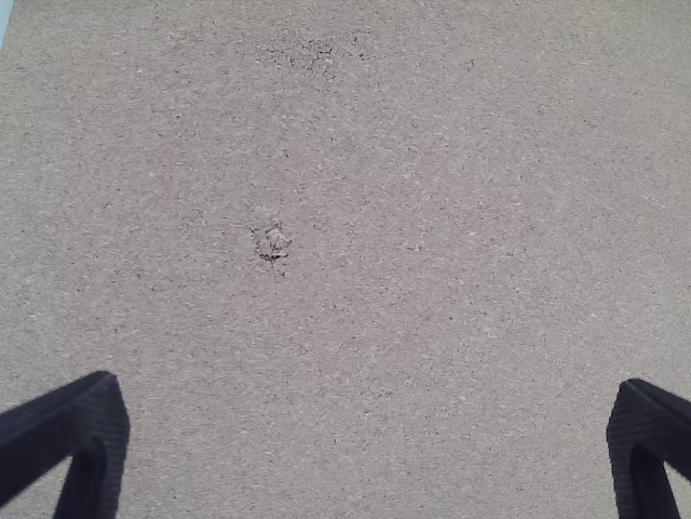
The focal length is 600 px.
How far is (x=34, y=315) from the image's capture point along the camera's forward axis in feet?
0.608

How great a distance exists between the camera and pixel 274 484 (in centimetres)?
21.2

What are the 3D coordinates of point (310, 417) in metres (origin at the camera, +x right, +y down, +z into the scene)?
(-0.023, 0.054, 0.214)

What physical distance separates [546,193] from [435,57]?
0.070 m

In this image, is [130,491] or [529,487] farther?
[529,487]

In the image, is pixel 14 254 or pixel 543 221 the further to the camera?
pixel 543 221

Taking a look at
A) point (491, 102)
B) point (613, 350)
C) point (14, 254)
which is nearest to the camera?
point (14, 254)

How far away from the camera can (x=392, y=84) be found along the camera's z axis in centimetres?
21.3

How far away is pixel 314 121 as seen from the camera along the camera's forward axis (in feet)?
0.679

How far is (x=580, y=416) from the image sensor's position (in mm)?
245

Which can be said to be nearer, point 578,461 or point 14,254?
point 14,254

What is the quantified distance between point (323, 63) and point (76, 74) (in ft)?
0.310

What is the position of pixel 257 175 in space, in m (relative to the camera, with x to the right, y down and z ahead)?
(-0.040, -0.033, 0.203)

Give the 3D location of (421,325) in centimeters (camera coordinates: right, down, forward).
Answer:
(1.8, 2.1, 22.2)

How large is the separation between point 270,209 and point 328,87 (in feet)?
0.161

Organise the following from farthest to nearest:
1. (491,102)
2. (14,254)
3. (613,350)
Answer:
1. (613,350)
2. (491,102)
3. (14,254)

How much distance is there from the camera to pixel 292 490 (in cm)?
21.4

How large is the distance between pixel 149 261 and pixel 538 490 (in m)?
0.189

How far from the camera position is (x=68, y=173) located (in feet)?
0.610

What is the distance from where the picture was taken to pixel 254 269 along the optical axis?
20.5cm

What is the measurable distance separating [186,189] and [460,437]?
142 mm

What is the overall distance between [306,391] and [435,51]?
13.8 cm

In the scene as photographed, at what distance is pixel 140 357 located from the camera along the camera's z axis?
0.197 m
